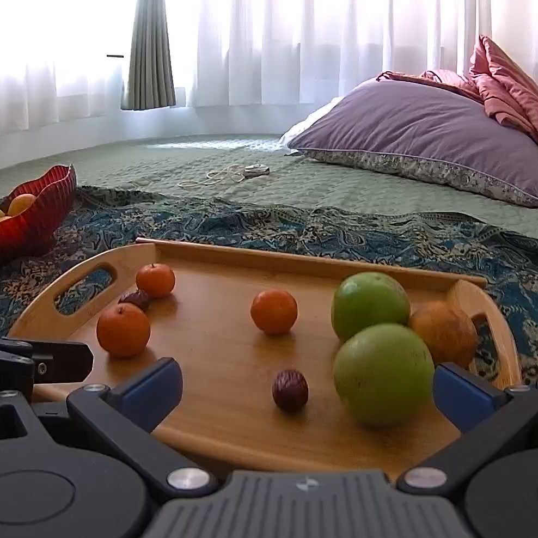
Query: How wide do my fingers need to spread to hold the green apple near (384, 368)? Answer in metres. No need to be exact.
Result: approximately 0.05 metres
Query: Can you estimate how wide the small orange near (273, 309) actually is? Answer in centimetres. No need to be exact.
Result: approximately 3 centimetres
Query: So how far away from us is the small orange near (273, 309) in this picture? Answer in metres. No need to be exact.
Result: approximately 0.30 metres
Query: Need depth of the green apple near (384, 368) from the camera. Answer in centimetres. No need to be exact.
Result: approximately 20 centimetres
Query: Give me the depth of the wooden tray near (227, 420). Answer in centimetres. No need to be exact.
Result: approximately 22 centimetres
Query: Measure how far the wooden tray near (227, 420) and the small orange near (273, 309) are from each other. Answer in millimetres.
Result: approximately 95 millimetres
